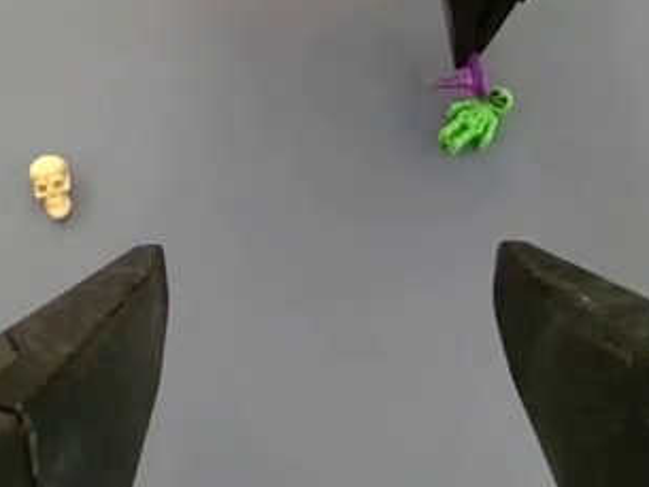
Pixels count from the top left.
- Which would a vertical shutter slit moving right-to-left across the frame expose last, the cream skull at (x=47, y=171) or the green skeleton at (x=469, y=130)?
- The cream skull.
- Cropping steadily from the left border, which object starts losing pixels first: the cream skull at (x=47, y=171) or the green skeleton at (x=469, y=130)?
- The cream skull.
